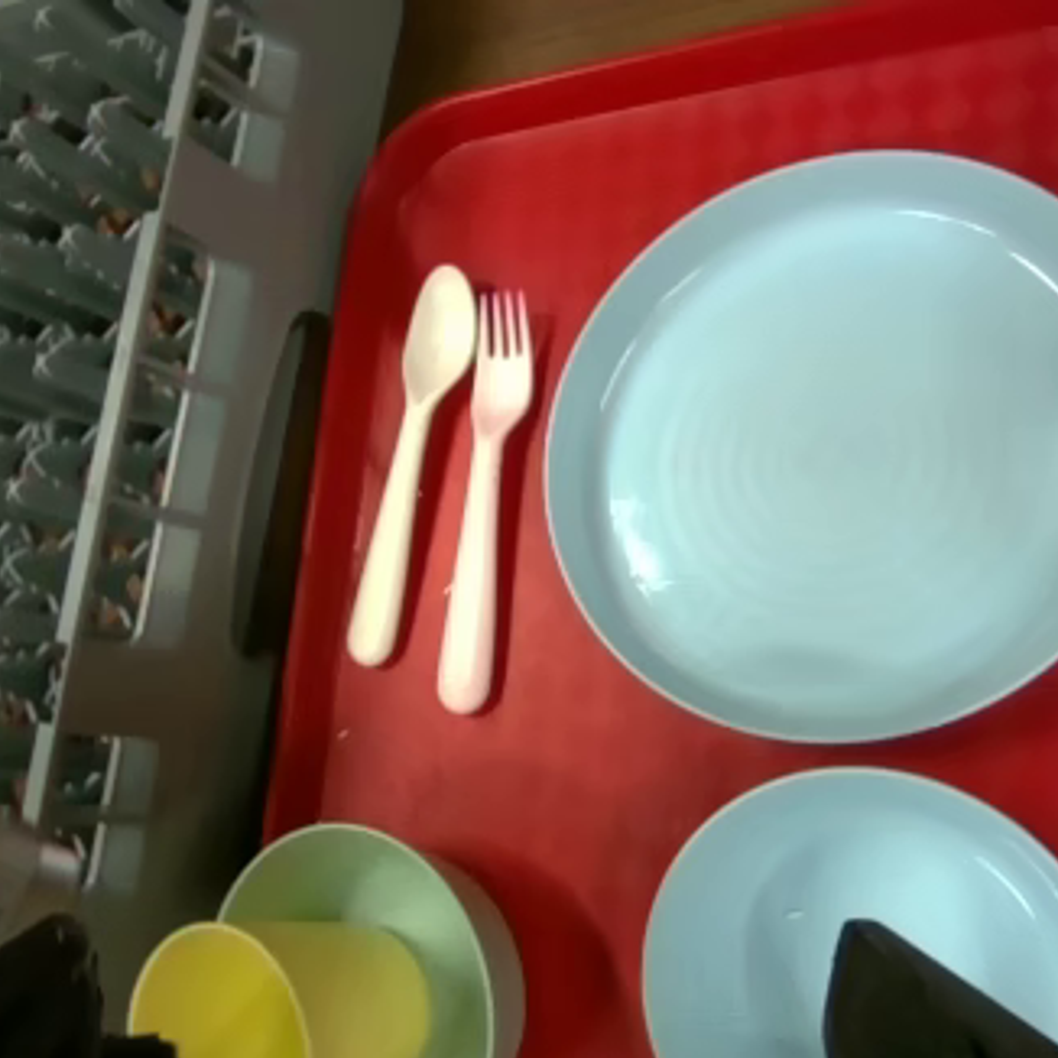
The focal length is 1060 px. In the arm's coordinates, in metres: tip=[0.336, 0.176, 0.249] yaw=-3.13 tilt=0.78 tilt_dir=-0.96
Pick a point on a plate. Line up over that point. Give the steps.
Plate: at (864, 455)
Where the gripper would land: (878, 847)
Offset right in the picture: about 0.002 m
Offset up in the picture: about 0.120 m
Picture right, in the arm's axes = (cos(yaw), sin(yaw)) = (cos(-3.13), sin(-3.13)) = (-1.000, -0.012)
Picture up, in the arm's axes = (-sin(yaw), cos(yaw)) = (0.012, -1.000)
Move = offset right * picture right + offset up * picture up = 0.002 * (-1.000, -0.012) + 0.120 * (0.012, -1.000) = (-0.001, -0.120) m
Target = tip + move = (0.336, 0.176) + (-0.001, -0.120) = (0.335, 0.056) m
Distance to move = sqrt((-0.001)^2 + (-0.120)^2) = 0.120 m
Lined up already (within 0.02 m)? 0.120 >= 0.02, so no
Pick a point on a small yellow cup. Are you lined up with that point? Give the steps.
Small yellow cup: at (322, 1027)
Where the gripper would land: (878, 847)
Offset right in the picture: about -0.149 m
Offset up in the picture: about -0.054 m
Picture right, in the arm's axes = (cos(yaw), sin(yaw)) = (cos(-3.13), sin(-3.13)) = (-1.000, -0.012)
Picture up, in the arm's axes = (-sin(yaw), cos(yaw)) = (0.012, -1.000)
Move = offset right * picture right + offset up * picture up = -0.149 * (-1.000, -0.012) + (-0.054) * (0.012, -1.000) = (0.148, 0.056) m
Target = tip + move = (0.336, 0.176) + (0.148, 0.056) = (0.484, 0.232) m
Distance to move = sqrt(0.148^2 + 0.056^2) = 0.158 m
Lined up (within 0.02 m)? 0.158 >= 0.02, so no
